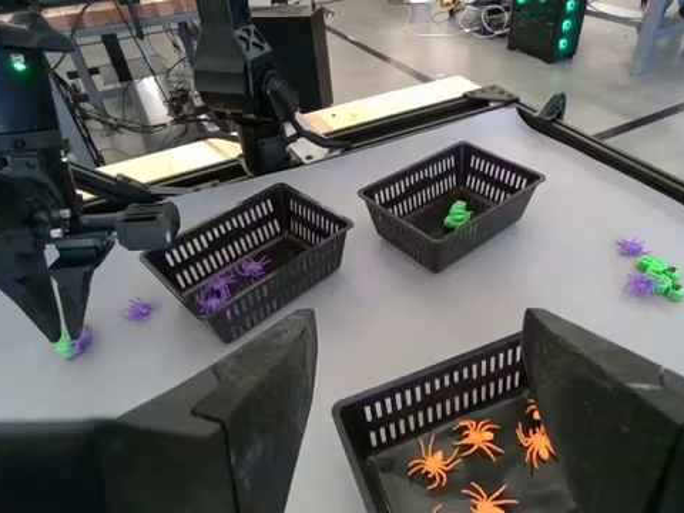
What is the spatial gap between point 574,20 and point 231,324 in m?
3.591

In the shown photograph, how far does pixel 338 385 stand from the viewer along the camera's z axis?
35.3 centimetres

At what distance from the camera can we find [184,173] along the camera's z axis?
61.7cm

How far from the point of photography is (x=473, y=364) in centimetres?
30.0

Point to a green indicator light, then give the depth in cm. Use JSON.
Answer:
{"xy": [20, 64], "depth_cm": 26.2}

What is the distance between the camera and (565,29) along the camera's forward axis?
3.055 meters

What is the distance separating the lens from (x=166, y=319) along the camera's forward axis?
1.394 ft

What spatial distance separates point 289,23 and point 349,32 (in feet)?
6.177

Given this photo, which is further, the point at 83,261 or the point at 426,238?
the point at 426,238

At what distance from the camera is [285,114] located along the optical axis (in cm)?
53.0

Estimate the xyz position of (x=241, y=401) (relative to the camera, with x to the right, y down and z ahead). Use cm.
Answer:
(-1.3, 2.0, 6.3)

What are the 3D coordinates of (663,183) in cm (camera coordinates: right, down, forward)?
(36.2, -8.3, 48.7)

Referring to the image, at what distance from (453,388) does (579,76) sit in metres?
3.334

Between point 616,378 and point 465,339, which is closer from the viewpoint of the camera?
point 616,378

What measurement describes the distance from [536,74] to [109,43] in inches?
109.02

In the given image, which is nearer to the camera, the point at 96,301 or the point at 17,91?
the point at 17,91

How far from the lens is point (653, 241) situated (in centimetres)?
43.2

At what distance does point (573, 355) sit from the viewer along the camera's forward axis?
80 millimetres
